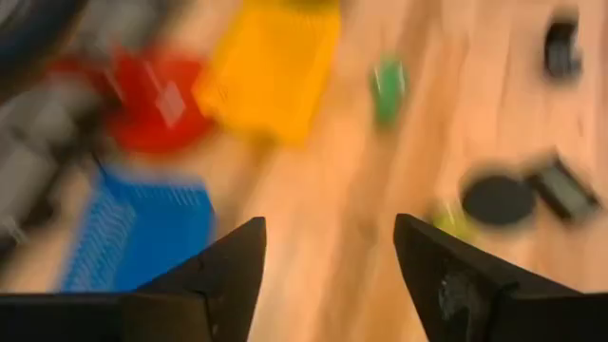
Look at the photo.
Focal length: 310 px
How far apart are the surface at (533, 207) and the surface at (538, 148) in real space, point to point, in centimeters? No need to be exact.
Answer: ~6 cm
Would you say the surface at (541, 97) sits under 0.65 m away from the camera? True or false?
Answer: True
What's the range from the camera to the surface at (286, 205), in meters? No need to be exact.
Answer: 0.31 m from the camera.
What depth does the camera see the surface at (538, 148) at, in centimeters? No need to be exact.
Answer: Depth: 31 cm.
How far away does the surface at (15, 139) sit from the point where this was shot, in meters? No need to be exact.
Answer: It's roughly 0.35 m from the lens.
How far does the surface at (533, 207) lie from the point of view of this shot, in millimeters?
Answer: Estimated at 286 mm.
